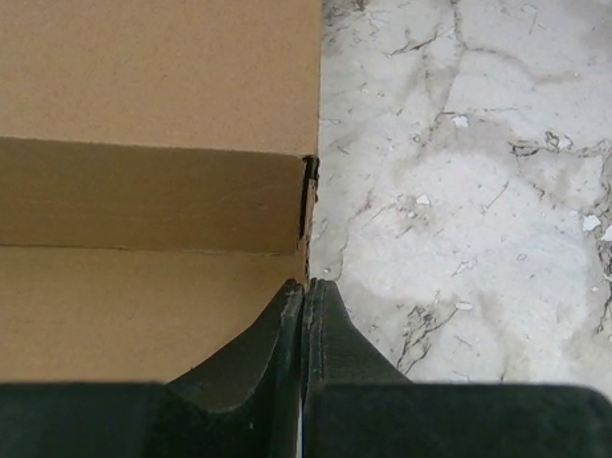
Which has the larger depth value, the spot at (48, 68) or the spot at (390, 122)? the spot at (390, 122)
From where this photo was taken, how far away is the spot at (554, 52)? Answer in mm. about 241 millimeters
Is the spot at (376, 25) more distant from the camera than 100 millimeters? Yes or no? yes
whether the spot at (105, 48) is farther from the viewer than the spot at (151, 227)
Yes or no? no
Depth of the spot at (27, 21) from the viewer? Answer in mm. about 147 millimeters
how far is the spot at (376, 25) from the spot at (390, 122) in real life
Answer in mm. about 55 millimeters
